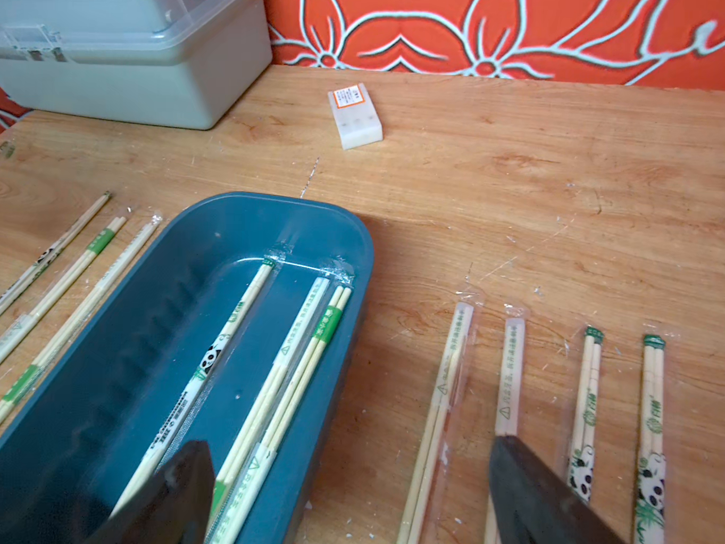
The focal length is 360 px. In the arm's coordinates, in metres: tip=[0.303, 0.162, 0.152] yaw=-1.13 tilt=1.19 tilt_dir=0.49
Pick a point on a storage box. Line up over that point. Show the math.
Storage box: pixel (128, 349)
Going straight down, the gripper lands at: (385, 527)
Error right in the image ≈ -0.172 m
Error up in the image ≈ 0.091 m
Image right, in the arm's axes = (cos(yaw), sin(yaw)) = (cos(-1.13), sin(-1.13)) = (0.427, -0.904)
Image up, in the arm's axes = (-sin(yaw), cos(yaw)) = (0.904, 0.427)
Move = error right × image right + error up × image up = -0.172 × (0.427, -0.904) + 0.091 × (0.904, 0.427) = (0.009, 0.194) m
New position = tip + move = (0.303, 0.162) + (0.009, 0.194) = (0.312, 0.356) m
Distance to move = √(0.009² + 0.194²) = 0.194 m
Lined up before the move (within 0.02 m)? 0.194 ≥ 0.02, so no
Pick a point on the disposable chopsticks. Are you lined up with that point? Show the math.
Disposable chopsticks: pixel (298, 339)
Going straight down, the gripper lands at: (385, 527)
Error right in the image ≈ -0.058 m
Error up in the image ≈ 0.106 m
Image right, in the arm's axes = (cos(yaw), sin(yaw)) = (cos(-1.13), sin(-1.13)) = (0.427, -0.904)
Image up, in the arm's axes = (-sin(yaw), cos(yaw)) = (0.904, 0.427)
Move = error right × image right + error up × image up = -0.058 × (0.427, -0.904) + 0.106 × (0.904, 0.427) = (0.071, 0.098) m
New position = tip + move = (0.303, 0.162) + (0.071, 0.098) = (0.374, 0.260) m
Distance to move = √(0.071² + 0.098²) = 0.121 m
Lined up (within 0.02 m)? 0.121 ≥ 0.02, so no
